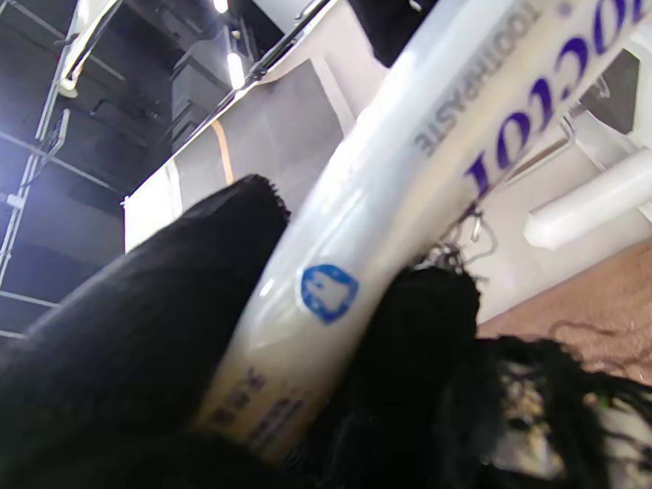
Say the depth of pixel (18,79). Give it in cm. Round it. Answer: 293 centimetres
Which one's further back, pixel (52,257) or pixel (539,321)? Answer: pixel (52,257)
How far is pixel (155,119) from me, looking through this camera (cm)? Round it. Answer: 353 centimetres
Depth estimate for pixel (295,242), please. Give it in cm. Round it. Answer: 7 centimetres
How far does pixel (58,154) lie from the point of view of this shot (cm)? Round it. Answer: 292 centimetres
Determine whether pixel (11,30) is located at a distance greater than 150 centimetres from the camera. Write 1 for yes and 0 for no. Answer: 1
